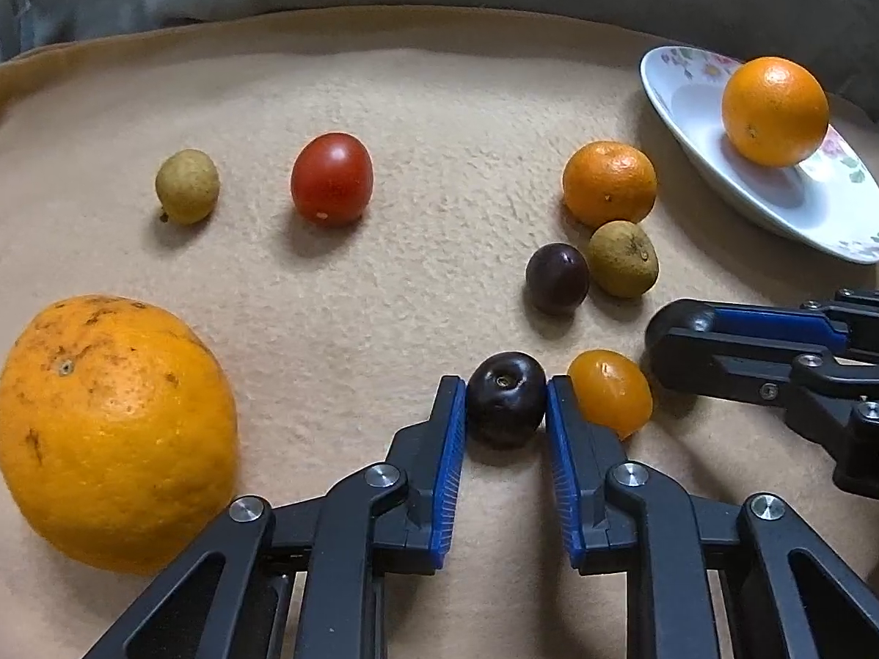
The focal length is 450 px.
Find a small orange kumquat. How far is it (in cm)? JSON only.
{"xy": [610, 390], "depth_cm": 11.8}
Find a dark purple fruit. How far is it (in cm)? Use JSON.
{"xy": [505, 399], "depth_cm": 11.1}
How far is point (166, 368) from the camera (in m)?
0.07
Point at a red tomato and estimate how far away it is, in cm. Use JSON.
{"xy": [331, 178], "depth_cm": 13.8}
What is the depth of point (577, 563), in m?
0.07
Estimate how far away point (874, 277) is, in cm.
20.6
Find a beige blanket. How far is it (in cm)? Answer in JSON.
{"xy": [404, 78], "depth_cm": 21.0}
